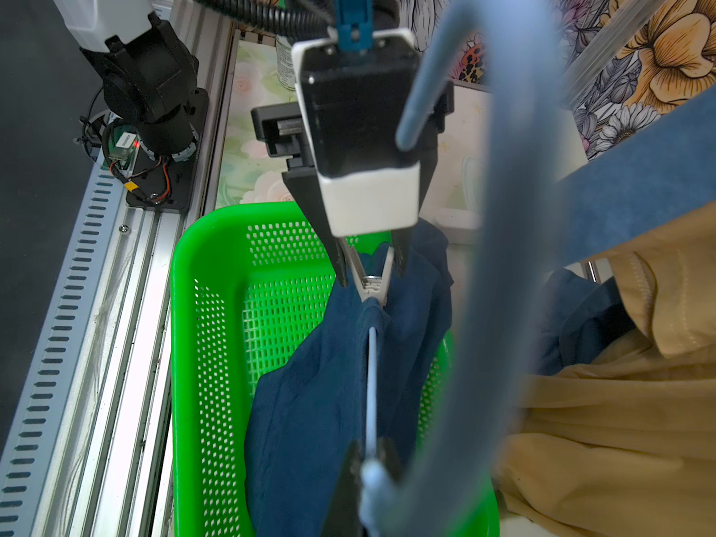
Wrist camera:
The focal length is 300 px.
the spot at (91, 260) range from camera: 36.7 centimeters
range the spot at (245, 201) to the spot at (425, 462): 41.6 centimeters
the spot at (607, 495) minus the spot at (425, 462) depth: 20.6 centimeters
the spot at (607, 495) / the spot at (387, 202) distance: 38.1 centimeters
the spot at (119, 493) depth: 29.9 centimeters
the spot at (143, 110) distance to camera: 33.1 centimeters
camera depth of the spot at (245, 201): 43.1 centimeters
the spot at (387, 202) depth estimate: 11.4 centimeters
